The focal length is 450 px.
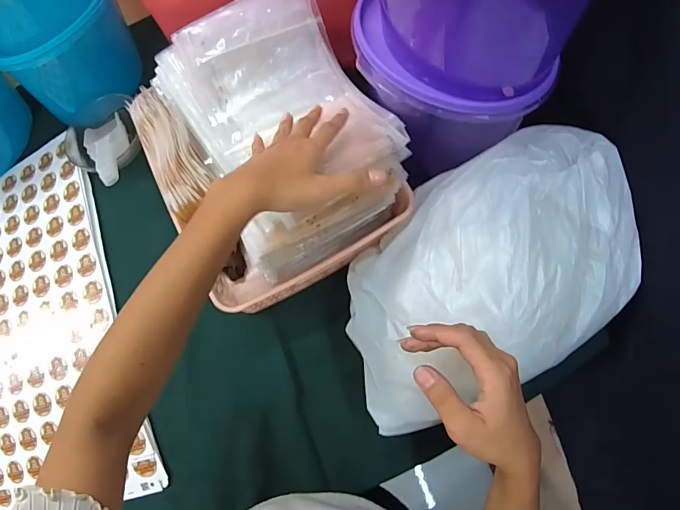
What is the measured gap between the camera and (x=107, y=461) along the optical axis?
232 mm

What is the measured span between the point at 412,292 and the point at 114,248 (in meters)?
0.374

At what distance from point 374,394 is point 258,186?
0.211 m

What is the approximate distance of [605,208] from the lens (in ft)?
1.242

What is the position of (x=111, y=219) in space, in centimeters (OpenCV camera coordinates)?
(-29.5, -4.3, 53.1)

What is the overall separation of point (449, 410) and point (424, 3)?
0.297m

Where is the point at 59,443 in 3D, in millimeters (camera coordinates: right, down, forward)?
(-171, 125, 228)

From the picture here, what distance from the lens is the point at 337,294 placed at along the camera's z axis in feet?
1.618

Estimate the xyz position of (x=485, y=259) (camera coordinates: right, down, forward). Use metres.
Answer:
(0.117, 0.005, 0.349)

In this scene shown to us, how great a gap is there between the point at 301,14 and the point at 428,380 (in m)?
0.353

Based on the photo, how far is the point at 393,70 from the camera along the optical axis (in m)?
0.372

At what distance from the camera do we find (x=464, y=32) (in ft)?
1.074

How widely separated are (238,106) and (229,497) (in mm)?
417

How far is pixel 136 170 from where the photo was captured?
1.800ft

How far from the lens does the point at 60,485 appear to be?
8.05 inches

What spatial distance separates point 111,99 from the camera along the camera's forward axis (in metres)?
0.559

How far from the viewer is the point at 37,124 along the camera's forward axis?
1.910 feet
